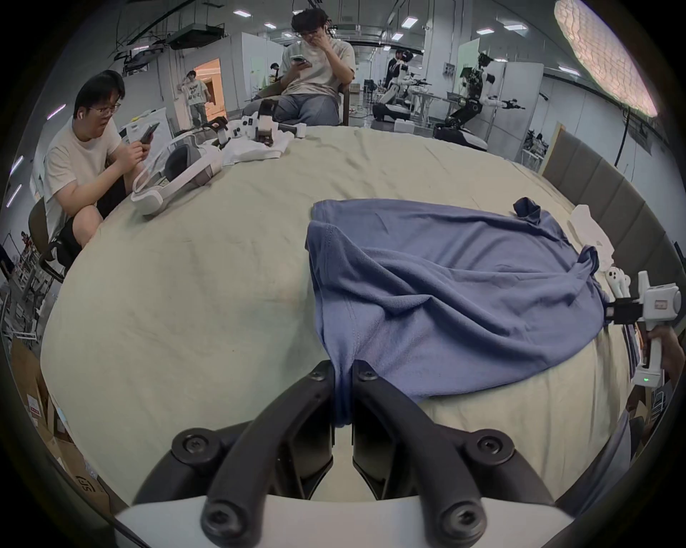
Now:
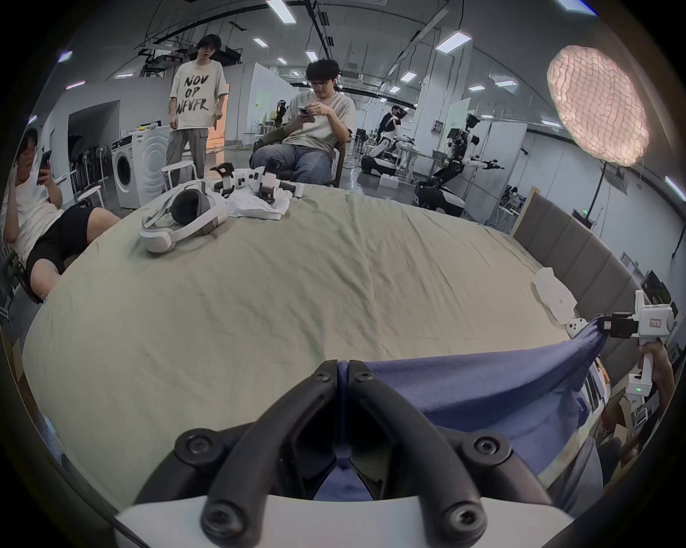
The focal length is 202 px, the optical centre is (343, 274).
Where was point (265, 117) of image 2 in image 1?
[264, 82]
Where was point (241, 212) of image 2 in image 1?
[237, 158]
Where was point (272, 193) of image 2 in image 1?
[270, 136]
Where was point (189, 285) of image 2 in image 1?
[178, 233]
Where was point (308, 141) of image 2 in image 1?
[308, 88]
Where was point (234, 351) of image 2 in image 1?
[215, 292]
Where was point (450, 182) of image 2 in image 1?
[469, 123]
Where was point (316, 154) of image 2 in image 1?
[318, 99]
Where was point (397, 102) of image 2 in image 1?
[402, 48]
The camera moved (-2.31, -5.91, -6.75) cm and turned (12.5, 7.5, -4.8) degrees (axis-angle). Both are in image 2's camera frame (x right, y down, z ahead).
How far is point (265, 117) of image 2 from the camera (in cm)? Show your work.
Same point in image 1: (264, 82)
Lens distortion: too large to triangulate
Depth ≈ 500.8 cm
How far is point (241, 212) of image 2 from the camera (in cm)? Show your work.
Same point in image 1: (237, 158)
Lens distortion: too large to triangulate
Depth ≈ 53.1 cm
